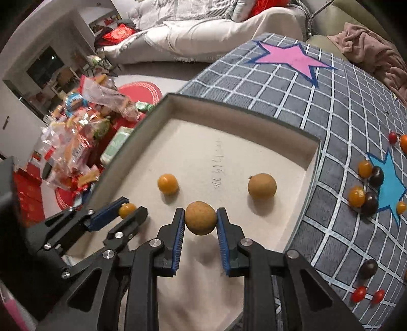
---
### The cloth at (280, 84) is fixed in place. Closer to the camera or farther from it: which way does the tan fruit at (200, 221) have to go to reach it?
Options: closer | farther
farther

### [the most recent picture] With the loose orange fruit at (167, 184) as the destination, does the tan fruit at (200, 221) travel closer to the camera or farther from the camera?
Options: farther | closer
farther

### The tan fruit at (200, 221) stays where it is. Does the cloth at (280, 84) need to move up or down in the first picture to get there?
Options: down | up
down

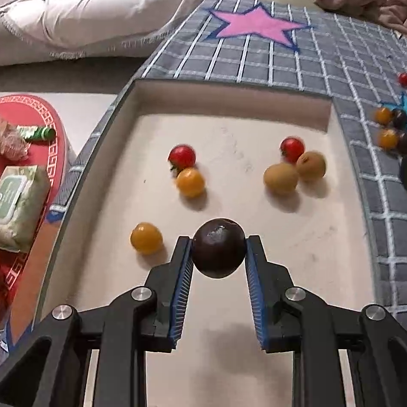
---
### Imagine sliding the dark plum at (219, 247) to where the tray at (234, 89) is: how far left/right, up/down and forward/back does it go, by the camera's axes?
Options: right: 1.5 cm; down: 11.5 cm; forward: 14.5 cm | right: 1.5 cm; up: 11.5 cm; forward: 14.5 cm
right: 1.5 cm; up: 11.5 cm; forward: 14.5 cm

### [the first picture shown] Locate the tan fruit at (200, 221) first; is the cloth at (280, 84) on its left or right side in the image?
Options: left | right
right

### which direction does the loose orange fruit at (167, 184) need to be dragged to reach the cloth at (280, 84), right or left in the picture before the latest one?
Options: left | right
right

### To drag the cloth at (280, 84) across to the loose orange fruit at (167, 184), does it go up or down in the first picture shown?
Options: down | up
down

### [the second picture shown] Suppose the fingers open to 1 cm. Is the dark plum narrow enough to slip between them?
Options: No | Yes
No

